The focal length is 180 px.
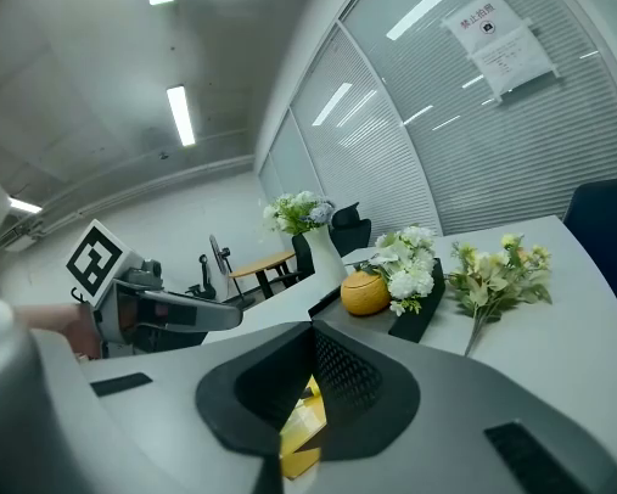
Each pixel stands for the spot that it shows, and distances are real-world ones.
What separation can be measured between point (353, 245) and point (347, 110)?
1060 mm

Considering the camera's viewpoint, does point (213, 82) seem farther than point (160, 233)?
No

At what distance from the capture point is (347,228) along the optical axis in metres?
1.39

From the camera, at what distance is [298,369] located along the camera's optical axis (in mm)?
92

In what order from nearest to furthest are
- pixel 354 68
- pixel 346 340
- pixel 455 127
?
pixel 346 340 → pixel 455 127 → pixel 354 68

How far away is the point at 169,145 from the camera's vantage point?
2.58m

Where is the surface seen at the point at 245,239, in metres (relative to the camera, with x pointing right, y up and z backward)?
(-1.286, 0.150, -3.630)

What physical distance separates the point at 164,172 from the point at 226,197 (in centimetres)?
134.1

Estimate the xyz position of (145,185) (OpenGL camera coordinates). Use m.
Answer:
(-3.051, 1.080, -2.664)

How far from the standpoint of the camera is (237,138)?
10.631ft

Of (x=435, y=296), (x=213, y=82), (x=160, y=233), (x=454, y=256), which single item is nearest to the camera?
(x=435, y=296)

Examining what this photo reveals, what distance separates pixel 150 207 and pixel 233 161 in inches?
75.89

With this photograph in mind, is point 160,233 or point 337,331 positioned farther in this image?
point 160,233

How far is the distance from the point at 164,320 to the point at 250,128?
12.767 feet

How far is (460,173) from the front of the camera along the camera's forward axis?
74.3 centimetres

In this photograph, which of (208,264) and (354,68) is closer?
(354,68)

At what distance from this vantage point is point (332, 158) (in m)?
1.57

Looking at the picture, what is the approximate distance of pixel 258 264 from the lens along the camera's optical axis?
2.25 metres

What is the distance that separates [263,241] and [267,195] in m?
0.97

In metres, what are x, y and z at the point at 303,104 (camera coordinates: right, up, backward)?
(-0.060, 1.486, -1.595)

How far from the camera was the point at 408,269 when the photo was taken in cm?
28.8

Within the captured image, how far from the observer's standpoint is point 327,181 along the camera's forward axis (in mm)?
1771

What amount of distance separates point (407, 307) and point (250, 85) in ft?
11.57
